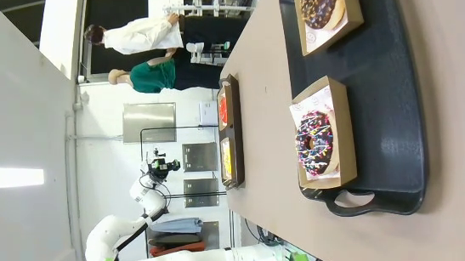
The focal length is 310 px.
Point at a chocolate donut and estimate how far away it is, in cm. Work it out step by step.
Location: (314, 131)
Opposite edges: (314, 111), (314, 175)
Apparent size = 175 - 111 = 64 px
Actual size ≈ 8.9 cm
Distance from the camera = focal length * actual size / apparent size = 310 * 8.9 / 64 = 43.1 cm
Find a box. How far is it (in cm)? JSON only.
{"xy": [314, 39], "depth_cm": 38.4}
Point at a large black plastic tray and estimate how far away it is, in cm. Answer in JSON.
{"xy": [370, 60], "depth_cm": 31.1}
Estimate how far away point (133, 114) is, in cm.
436.2
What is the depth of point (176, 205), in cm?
443.5
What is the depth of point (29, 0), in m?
3.879
